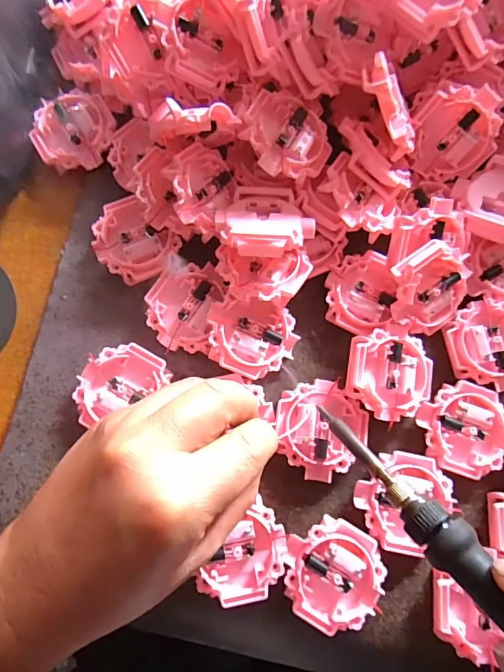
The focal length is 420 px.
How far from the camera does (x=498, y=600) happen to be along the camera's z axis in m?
0.161

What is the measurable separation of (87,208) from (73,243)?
2.7 cm

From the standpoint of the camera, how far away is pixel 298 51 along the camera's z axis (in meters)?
0.230

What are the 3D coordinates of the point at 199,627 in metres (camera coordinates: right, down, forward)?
(-0.031, 0.172, 0.250)

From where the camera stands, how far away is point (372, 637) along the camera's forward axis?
0.235m

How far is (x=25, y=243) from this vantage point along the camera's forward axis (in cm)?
27.3

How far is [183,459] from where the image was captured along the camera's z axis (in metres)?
0.164

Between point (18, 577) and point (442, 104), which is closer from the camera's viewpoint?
point (18, 577)

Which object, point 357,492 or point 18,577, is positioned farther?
point 357,492

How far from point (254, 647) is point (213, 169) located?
0.286 meters

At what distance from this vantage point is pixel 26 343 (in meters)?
0.259

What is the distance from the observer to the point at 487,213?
25.9 centimetres

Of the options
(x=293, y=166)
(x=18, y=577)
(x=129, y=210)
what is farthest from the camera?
(x=129, y=210)

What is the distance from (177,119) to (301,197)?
8.2 centimetres

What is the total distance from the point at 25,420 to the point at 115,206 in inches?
5.43

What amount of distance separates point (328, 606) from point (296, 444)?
8.7cm

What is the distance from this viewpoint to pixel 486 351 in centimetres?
25.3

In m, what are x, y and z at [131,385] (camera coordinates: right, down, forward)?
(-0.069, 0.028, 0.242)

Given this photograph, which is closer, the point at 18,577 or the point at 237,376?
the point at 18,577

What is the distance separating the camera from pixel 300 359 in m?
0.262

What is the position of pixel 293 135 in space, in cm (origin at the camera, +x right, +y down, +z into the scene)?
(2.4, -11.5, 24.3)

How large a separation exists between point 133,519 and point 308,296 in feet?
0.543

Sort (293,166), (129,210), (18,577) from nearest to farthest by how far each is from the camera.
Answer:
(18,577), (293,166), (129,210)
